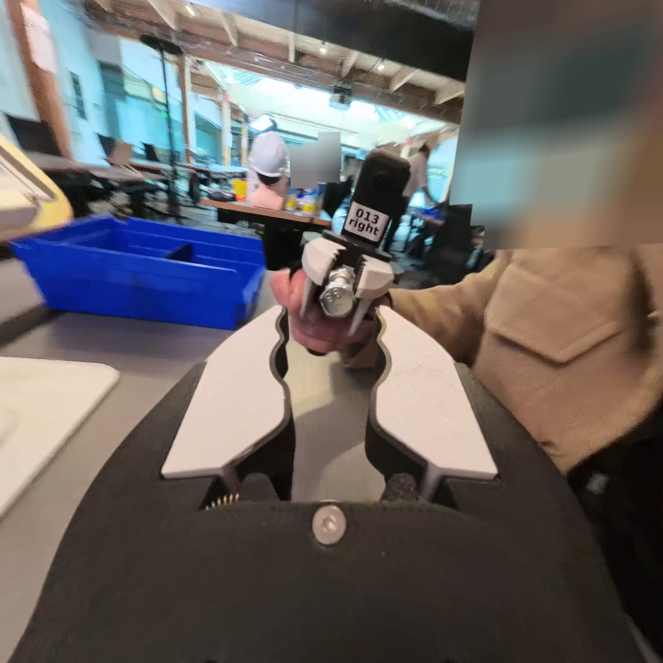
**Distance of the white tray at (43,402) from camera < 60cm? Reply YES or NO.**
YES

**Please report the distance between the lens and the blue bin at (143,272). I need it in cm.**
approx. 37.2cm

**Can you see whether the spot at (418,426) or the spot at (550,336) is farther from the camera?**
the spot at (550,336)

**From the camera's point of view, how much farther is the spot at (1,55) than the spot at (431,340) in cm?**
approx. 414.3cm

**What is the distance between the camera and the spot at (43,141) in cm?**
approx. 274.8cm

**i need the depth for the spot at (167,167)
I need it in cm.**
approx. 375.4cm

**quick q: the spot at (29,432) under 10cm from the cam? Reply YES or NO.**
NO

